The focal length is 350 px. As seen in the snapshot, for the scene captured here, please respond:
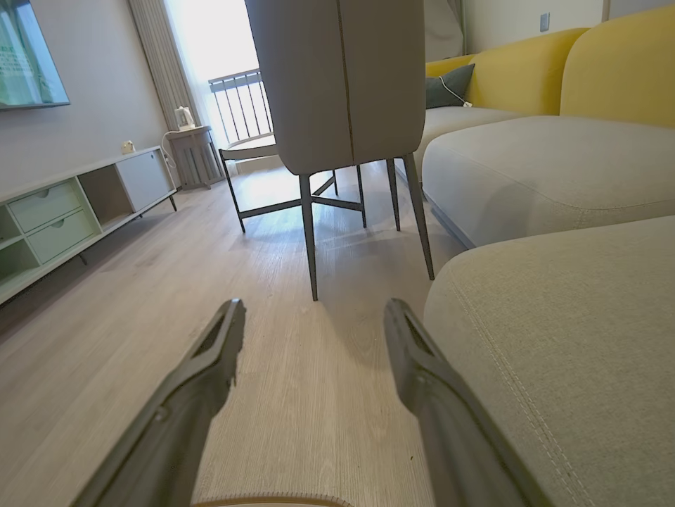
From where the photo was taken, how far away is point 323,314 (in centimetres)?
106.8

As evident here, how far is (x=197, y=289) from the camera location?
1.39m

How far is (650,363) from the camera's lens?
276 millimetres

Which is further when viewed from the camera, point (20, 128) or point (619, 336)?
point (20, 128)

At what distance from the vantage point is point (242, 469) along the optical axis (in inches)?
25.35

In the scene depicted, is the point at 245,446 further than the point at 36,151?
No

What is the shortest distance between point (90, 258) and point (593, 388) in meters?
2.50

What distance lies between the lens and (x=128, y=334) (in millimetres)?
1166

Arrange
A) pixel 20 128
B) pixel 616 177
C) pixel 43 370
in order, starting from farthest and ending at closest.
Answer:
pixel 20 128, pixel 43 370, pixel 616 177

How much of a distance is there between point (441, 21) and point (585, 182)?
314.1cm

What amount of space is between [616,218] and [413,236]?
33.87 inches

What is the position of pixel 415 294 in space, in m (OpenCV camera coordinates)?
(0.236, 0.125, 1.070)

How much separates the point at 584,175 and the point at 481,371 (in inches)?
22.48

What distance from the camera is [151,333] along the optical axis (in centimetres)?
114.6

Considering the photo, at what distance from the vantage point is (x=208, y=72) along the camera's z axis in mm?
3539

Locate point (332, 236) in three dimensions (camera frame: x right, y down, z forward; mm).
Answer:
(-26, -81, 1628)

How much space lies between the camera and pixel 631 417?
0.816 feet

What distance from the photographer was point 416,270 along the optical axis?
1.21 m

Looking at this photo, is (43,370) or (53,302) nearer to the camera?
(43,370)

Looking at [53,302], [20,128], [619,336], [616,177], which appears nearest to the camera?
[619,336]

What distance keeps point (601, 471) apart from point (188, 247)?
6.408ft

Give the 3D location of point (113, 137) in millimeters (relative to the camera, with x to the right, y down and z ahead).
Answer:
(-1821, -944, 2653)

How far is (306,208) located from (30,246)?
1.32 m
